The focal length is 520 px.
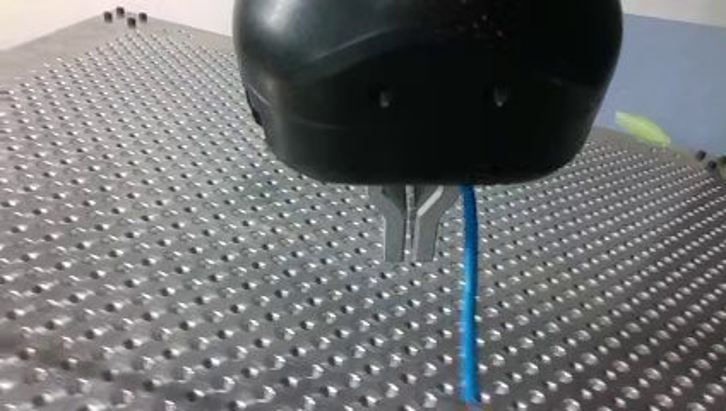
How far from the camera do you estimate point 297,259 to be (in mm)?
342

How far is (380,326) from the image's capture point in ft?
1.006

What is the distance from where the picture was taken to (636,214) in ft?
1.636

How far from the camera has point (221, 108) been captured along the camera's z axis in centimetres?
50.4

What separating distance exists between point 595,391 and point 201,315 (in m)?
0.226

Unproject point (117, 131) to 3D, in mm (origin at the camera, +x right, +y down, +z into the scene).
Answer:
(-206, -71, 430)

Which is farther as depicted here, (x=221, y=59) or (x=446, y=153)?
(x=221, y=59)

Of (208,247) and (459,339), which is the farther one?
(208,247)

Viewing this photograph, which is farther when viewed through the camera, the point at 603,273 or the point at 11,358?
the point at 603,273

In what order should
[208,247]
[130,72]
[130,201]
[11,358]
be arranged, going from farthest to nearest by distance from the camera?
[130,72]
[130,201]
[208,247]
[11,358]

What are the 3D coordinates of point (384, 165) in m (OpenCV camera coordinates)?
(0.003, -0.009, 0.091)

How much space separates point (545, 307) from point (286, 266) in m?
0.177

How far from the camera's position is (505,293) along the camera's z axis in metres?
0.356

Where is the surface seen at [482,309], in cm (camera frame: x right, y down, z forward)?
(7.4, 6.0, 33.8)

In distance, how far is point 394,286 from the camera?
0.340 metres

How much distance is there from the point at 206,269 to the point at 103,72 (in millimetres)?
312

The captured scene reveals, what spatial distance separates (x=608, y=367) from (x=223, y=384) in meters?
0.226

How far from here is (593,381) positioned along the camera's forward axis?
308mm

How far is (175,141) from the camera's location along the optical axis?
1.431 ft

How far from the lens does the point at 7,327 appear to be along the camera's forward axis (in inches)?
10.03

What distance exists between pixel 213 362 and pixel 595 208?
0.380 metres

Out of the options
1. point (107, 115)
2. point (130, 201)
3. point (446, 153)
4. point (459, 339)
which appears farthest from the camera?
point (107, 115)

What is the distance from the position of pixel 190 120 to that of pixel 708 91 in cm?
72.6
